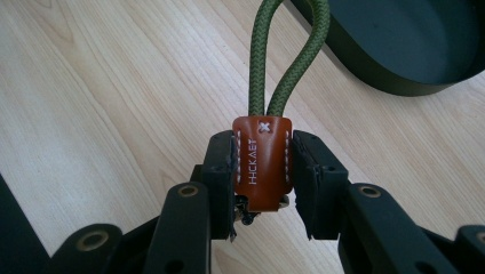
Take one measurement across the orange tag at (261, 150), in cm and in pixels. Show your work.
True size ≈ 3.6 cm
Endpoints: (261, 116), (263, 210)
Size in pixels = √((263 - 261)² + (210 - 116)²) = 94 px
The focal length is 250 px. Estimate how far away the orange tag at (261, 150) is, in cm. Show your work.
Distance = focal length · true size / size in pixels = 250 · 3.6 / 94 = 9.6 cm
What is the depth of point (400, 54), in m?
0.226
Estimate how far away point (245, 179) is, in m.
0.096
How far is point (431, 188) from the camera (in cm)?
20.7
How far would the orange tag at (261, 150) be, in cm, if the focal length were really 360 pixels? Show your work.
Distance = focal length · true size / size in pixels = 360 · 3.6 / 94 = 13.8 cm
